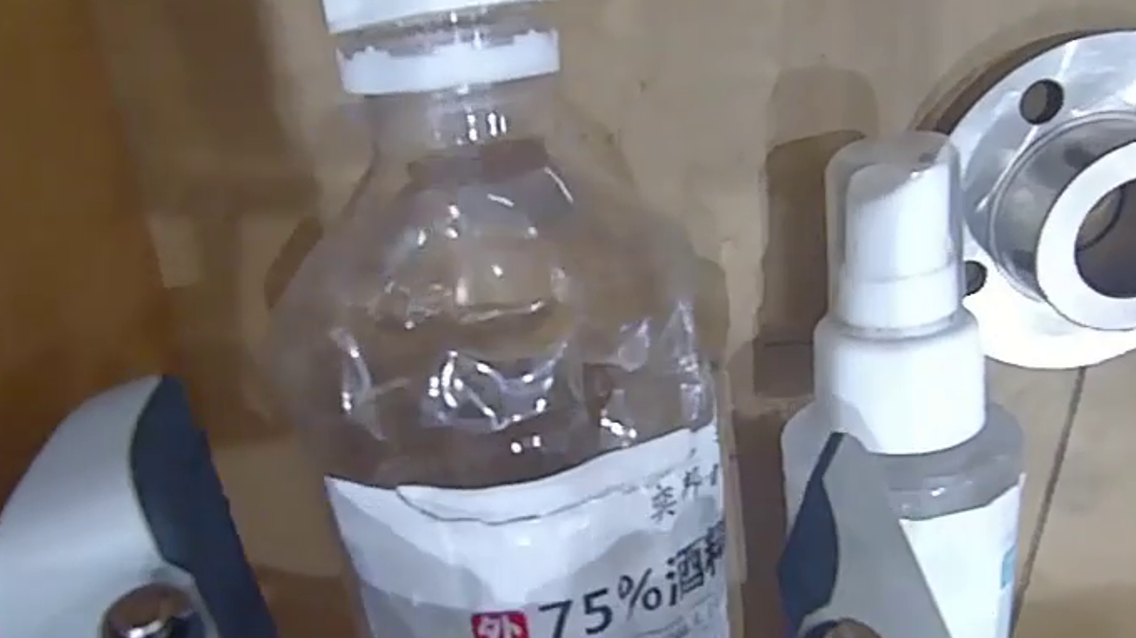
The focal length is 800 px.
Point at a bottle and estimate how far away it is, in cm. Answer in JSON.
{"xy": [490, 363], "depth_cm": 8.9}
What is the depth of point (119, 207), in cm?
13.6
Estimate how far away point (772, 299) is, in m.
0.145
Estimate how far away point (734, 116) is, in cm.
13.1
